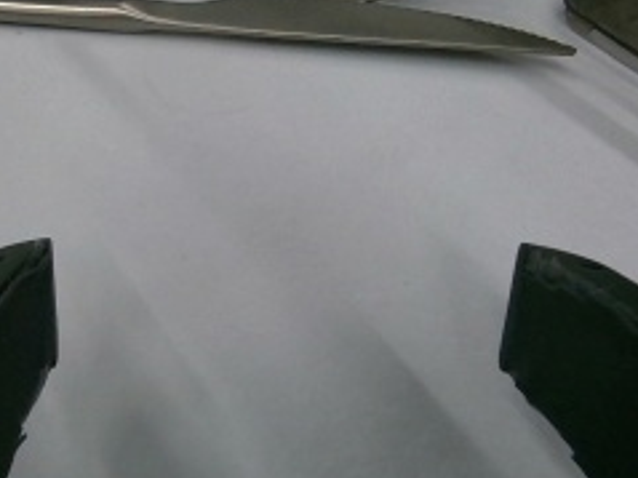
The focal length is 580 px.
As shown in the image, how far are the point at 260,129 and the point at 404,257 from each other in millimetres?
50

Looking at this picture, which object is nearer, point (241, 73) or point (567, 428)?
point (567, 428)

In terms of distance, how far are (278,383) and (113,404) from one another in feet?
0.11

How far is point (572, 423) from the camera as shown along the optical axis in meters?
0.09

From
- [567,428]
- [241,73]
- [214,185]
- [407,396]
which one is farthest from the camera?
[241,73]

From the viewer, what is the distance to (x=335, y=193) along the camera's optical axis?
0.466ft

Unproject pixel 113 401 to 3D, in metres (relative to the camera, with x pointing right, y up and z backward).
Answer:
(-0.039, -0.031, -0.107)

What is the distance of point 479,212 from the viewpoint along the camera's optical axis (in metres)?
0.15

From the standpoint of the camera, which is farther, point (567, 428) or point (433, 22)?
point (433, 22)

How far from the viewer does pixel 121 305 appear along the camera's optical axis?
11.8 centimetres

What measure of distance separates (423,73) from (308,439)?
109 mm

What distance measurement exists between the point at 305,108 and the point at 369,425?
84 mm

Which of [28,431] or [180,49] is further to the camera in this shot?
[180,49]

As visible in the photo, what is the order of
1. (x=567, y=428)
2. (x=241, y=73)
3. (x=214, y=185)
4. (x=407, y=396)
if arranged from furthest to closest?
1. (x=241, y=73)
2. (x=214, y=185)
3. (x=407, y=396)
4. (x=567, y=428)

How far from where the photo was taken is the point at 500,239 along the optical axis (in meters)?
0.14

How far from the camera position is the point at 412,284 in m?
0.13

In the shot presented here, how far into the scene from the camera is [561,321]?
0.09m

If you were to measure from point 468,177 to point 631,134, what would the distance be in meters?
0.05

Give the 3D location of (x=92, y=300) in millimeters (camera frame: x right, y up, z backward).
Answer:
(-48, -13, -117)

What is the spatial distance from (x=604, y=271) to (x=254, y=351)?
0.204ft

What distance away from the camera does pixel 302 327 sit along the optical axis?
12.1 centimetres

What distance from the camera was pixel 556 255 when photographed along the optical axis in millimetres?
91

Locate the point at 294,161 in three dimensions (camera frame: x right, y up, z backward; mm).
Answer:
(-6, 19, -146)
